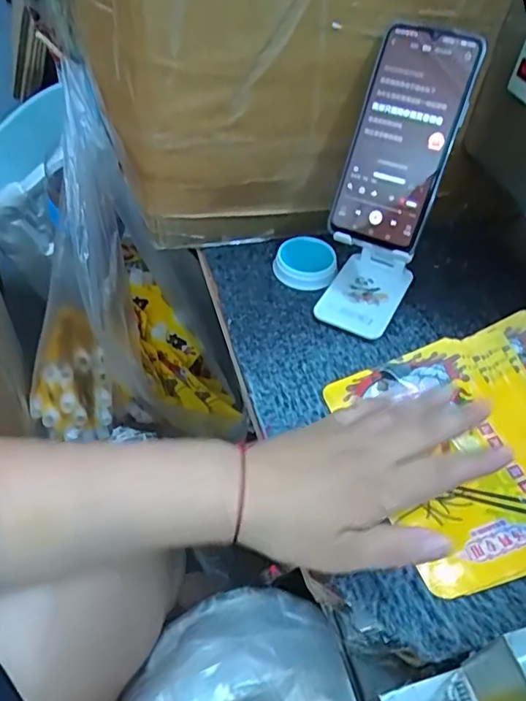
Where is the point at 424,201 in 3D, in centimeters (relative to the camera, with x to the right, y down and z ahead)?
(12.6, -11.6, 42.7)

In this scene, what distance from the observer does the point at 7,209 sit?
39.60 inches

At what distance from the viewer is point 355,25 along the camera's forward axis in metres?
0.413

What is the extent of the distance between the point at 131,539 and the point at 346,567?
128mm

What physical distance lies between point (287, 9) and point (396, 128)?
0.116 meters

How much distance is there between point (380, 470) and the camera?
33.0cm

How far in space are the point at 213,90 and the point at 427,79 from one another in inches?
6.52

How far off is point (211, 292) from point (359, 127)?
0.635 feet

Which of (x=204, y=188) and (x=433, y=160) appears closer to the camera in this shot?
(x=433, y=160)

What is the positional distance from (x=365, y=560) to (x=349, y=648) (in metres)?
0.067

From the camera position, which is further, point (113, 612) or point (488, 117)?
point (488, 117)

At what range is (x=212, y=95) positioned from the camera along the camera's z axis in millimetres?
446

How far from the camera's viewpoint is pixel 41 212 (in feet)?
3.320

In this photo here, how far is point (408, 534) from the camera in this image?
31.4 cm

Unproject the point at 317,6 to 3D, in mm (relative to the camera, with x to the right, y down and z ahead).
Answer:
(39, -246, 394)

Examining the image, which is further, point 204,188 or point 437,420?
point 204,188

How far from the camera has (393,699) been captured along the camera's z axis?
12.06 inches

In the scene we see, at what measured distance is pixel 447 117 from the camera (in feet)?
1.330

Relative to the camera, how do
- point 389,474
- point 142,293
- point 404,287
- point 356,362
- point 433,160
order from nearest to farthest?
point 389,474, point 433,160, point 356,362, point 404,287, point 142,293

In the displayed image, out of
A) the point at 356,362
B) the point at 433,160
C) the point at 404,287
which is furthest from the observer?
the point at 404,287

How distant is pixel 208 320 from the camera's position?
792mm

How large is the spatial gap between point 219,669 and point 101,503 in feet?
0.694

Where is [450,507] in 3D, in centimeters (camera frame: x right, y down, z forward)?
(12.8, 10.7, 37.6)
